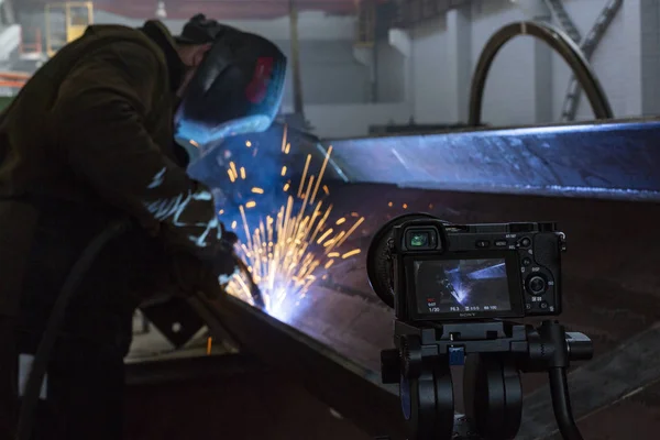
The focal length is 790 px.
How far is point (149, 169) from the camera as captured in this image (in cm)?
205

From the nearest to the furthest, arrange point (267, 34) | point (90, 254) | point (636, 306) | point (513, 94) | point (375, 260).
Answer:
point (375, 260), point (636, 306), point (90, 254), point (513, 94), point (267, 34)

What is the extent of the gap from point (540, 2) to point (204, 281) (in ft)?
8.63

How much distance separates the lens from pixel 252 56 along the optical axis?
240cm

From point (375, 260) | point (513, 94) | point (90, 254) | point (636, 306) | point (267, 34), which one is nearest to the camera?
point (375, 260)

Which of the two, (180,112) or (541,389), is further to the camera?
(180,112)

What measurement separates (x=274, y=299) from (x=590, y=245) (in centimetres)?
119

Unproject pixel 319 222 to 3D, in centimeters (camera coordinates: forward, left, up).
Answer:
(264, 4, -1)

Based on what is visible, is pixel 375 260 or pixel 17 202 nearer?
pixel 375 260

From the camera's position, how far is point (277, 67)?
2490 millimetres

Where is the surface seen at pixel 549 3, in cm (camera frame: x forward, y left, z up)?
(397, -111, 109)

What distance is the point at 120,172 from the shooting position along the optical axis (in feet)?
6.62

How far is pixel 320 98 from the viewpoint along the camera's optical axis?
266 inches

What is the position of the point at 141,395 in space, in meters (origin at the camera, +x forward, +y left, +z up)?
(2.27, 0.54, -0.51)

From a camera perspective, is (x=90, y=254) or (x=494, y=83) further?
(x=494, y=83)

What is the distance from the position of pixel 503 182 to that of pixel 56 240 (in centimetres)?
120

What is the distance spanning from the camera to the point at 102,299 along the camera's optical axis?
2.16 metres

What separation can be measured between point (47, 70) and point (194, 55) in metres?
0.42

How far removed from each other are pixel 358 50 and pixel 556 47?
4697mm

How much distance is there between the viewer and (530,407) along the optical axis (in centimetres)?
104

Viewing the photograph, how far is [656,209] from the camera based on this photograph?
4.64 ft

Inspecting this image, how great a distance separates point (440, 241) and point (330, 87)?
6129mm

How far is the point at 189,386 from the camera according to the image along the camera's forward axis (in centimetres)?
229
